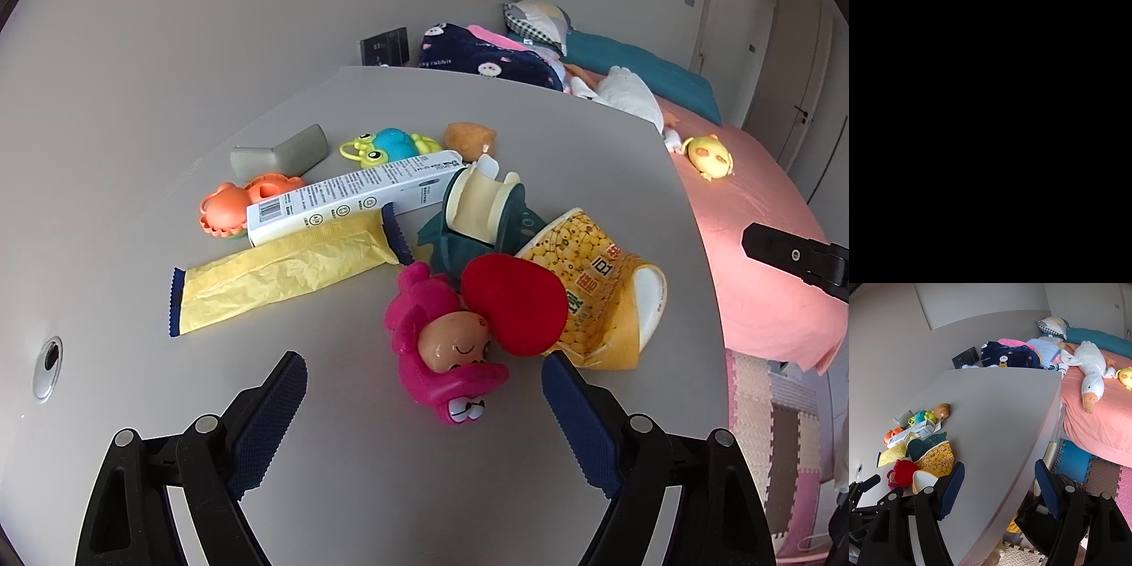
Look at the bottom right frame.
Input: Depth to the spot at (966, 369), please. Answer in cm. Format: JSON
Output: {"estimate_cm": 49.4}
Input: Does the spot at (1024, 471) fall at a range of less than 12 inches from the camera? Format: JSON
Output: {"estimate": true}
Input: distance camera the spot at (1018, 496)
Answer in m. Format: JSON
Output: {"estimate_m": 0.189}
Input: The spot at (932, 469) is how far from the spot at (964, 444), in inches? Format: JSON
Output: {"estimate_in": 2.8}
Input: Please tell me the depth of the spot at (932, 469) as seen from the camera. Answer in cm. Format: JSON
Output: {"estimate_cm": 18.2}
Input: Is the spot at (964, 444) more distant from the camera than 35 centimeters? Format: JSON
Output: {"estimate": false}
